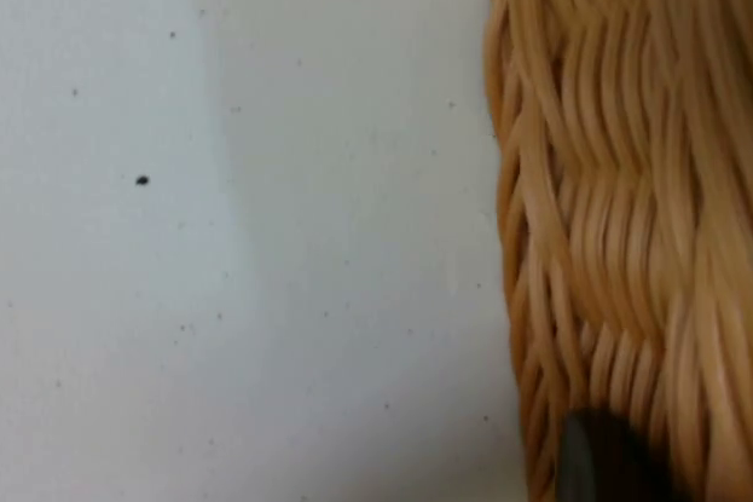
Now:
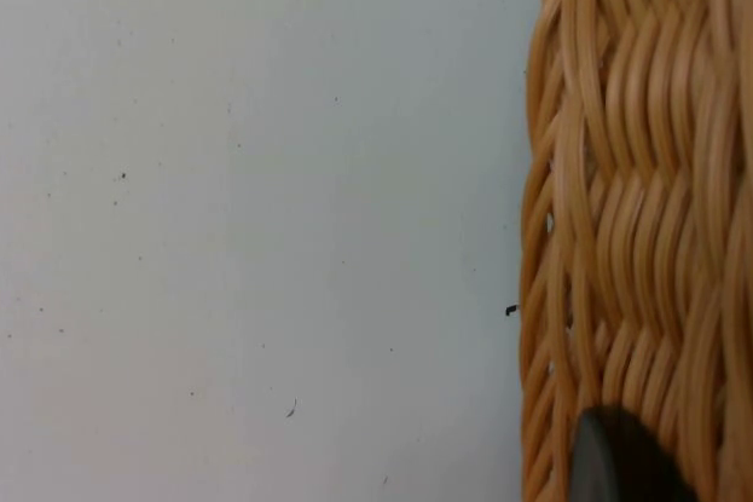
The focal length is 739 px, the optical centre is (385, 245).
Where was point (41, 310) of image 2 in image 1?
out of view
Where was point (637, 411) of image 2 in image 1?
on the gripper
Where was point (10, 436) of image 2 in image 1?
out of view
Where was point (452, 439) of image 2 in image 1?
out of view
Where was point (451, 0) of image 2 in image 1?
[428, 433]
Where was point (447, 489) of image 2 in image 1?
out of view
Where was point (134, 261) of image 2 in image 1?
out of view
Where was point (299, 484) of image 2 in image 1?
out of view
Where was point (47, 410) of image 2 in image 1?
out of view
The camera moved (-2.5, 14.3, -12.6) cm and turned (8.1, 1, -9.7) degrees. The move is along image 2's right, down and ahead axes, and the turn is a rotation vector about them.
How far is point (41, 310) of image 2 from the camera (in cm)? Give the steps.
Match in image 1: out of view, so can't triangulate
Depth ≈ 19.5 cm
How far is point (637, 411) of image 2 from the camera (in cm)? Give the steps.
Match in image 1: it moves with the camera, so can't triangulate
Depth ≈ 11.5 cm
